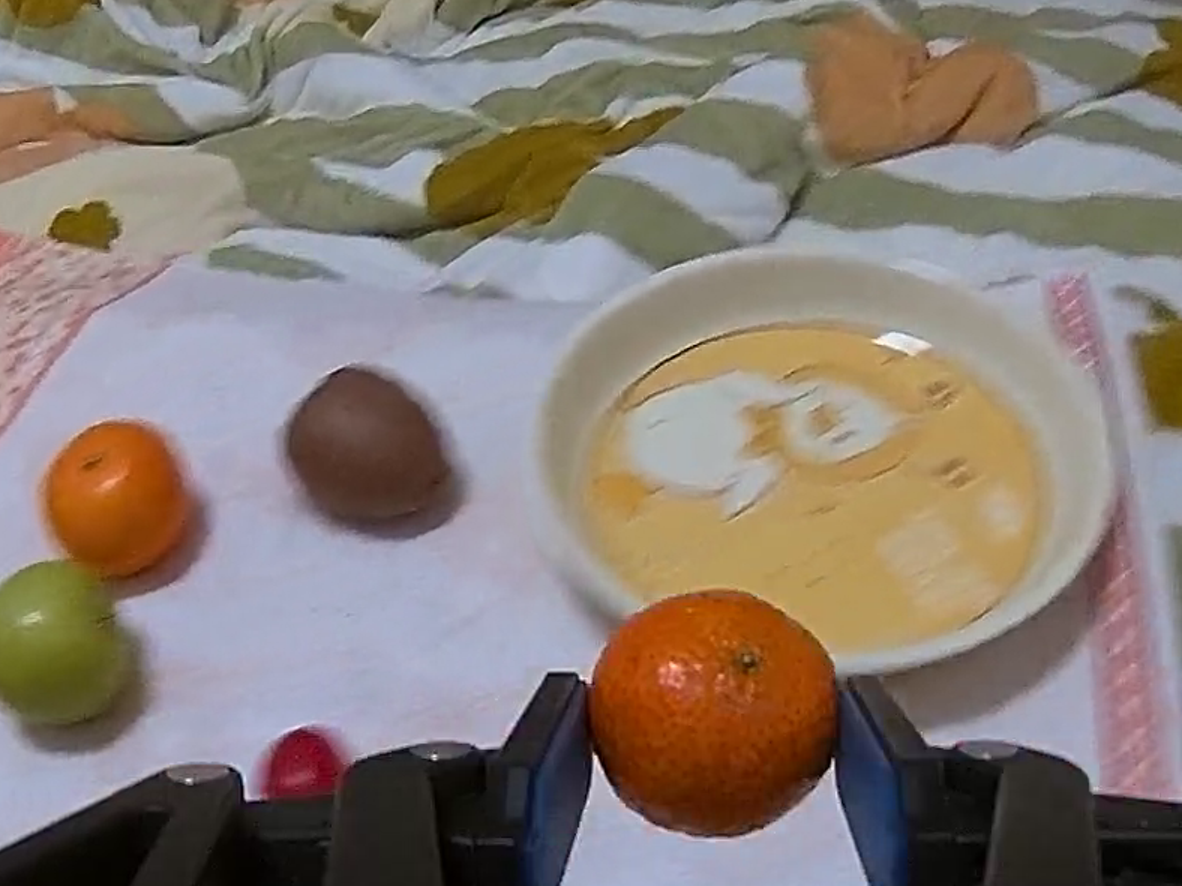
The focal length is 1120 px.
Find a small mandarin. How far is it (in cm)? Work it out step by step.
Location: (713, 711)
Edge pixels: (714, 589), (714, 837)
Span in the image = 837 - 589 = 248 px
True span ≈ 3.2 cm
Depth = focal length · true span / span in the image = 1120 · 3.2 / 248 = 14.5 cm
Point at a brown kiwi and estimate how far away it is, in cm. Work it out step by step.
Location: (366, 460)
Edge pixels: (316, 385), (421, 531)
Span in the image = √((421 - 316)² + (531 - 385)²) = 180 px
True span ≈ 6.5 cm
Depth = focal length · true span / span in the image = 1120 · 6.5 / 180 = 40.4 cm
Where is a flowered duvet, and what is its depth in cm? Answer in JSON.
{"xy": [542, 114], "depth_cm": 97.4}
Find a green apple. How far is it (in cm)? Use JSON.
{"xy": [50, 640], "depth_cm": 30.5}
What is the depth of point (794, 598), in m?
0.362
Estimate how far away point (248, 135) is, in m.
0.988
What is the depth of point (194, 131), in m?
0.996
